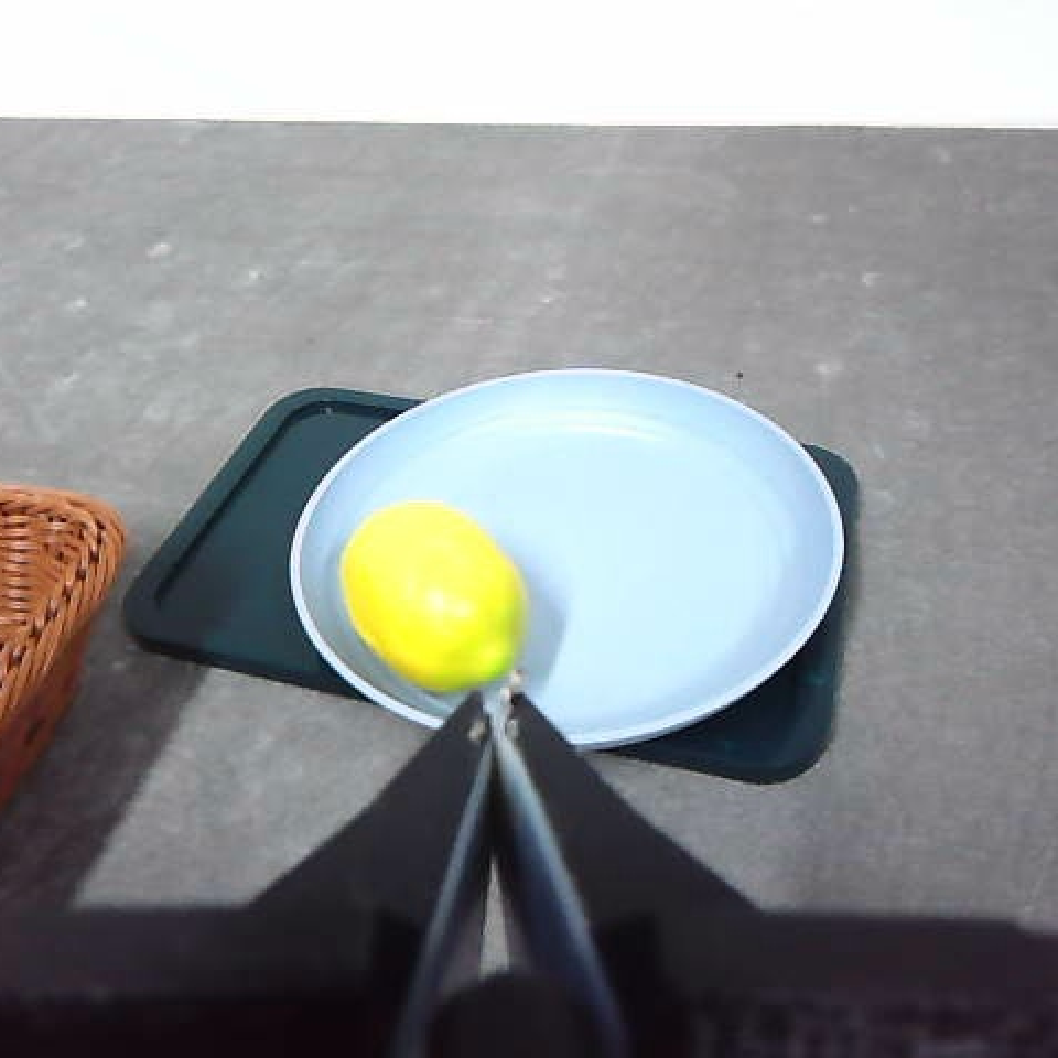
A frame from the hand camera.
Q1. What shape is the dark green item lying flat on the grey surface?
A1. A rectangle with rounded corners

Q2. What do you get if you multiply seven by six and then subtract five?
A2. Thirty-seven

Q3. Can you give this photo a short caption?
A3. Lemon on a pale blue plate

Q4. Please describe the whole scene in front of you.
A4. A yellow lemon sits on a light blue plate, which rests on a dark green tray on a grey surface. Part of a brown woven basket shows at the left edge. My dark gripper fingers reach in from the bottom, with their tips close together near the lemon.

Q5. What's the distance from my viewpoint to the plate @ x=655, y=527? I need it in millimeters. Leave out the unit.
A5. 387

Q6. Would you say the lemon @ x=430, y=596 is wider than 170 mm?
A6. No.

